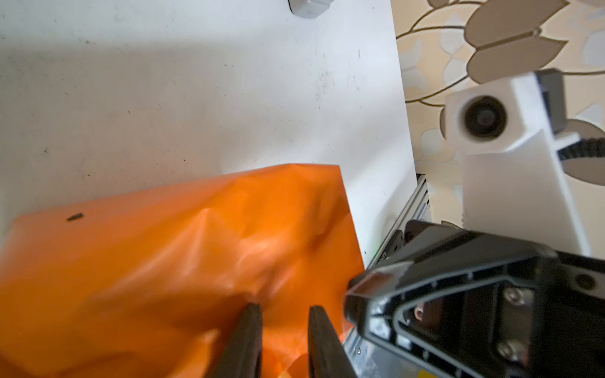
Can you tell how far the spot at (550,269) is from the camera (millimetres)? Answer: Depth: 115 millimetres.
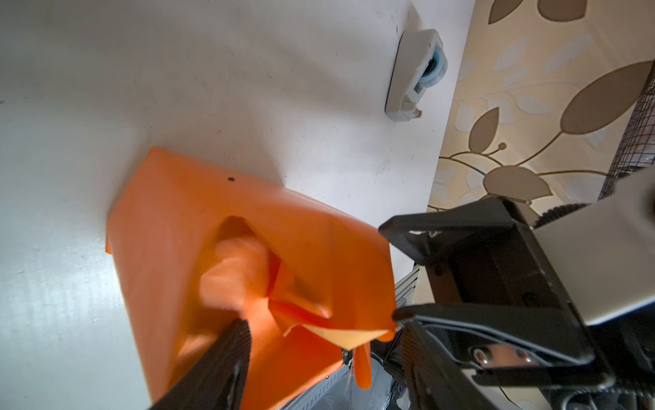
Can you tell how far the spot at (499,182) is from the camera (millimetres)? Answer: Depth: 588 millimetres.
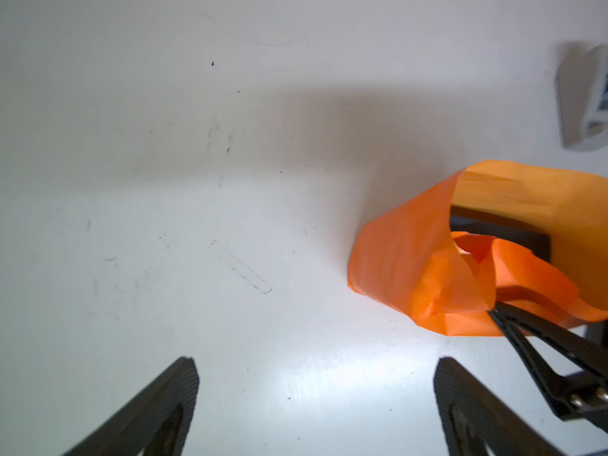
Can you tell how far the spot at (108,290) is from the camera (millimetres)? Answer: Depth: 316 millimetres.
